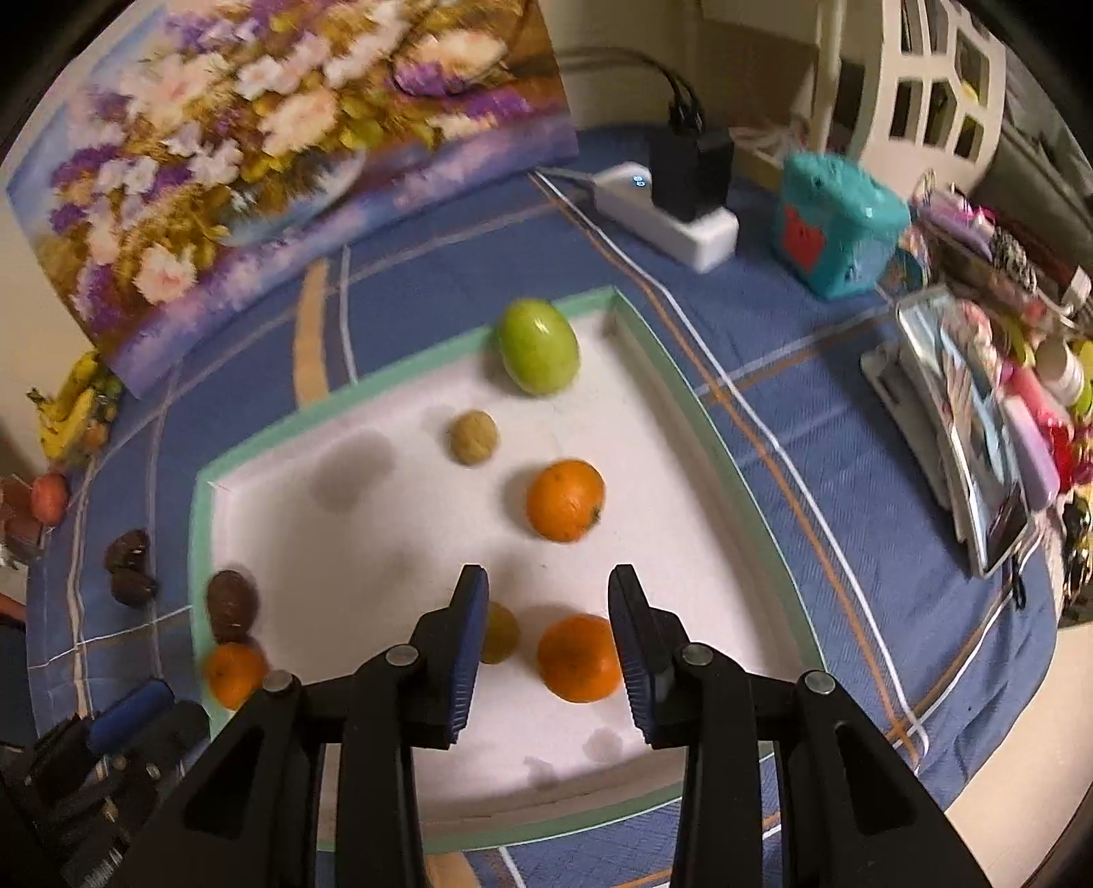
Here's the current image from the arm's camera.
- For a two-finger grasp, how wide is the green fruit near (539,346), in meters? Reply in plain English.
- The width across the green fruit near (539,346) works out to 0.038 m.
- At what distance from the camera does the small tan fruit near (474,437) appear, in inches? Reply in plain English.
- Looking through the camera, the small tan fruit near (474,437) is about 7.7 in away.
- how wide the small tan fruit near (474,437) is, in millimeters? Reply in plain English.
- The real width of the small tan fruit near (474,437) is roughly 26 mm.
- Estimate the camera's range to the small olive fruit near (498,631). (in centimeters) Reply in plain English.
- The small olive fruit near (498,631) appears at a camera distance of 15.6 cm.
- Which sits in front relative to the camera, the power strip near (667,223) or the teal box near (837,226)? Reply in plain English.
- From the camera's viewpoint, the closer of the power strip near (667,223) and the teal box near (837,226) is the teal box.
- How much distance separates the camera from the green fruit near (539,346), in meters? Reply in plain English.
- From where the picture was taken, the green fruit near (539,346) is about 0.187 m away.
